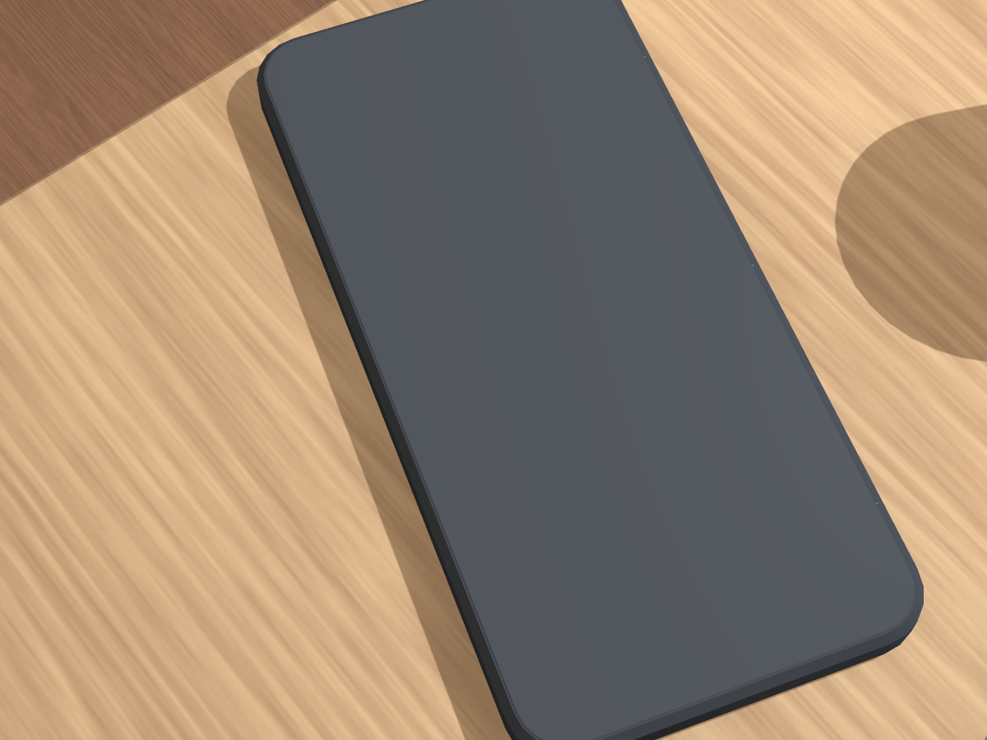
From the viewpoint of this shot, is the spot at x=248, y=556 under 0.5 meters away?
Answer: yep
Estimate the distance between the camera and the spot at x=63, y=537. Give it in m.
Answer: about 0.330 meters
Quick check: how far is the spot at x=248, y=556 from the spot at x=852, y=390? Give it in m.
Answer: about 0.115 meters
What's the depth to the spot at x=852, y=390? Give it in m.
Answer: about 0.345 meters
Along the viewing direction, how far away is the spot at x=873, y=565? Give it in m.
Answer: about 0.320 meters
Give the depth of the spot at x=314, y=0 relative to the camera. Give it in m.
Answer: about 1.584 meters
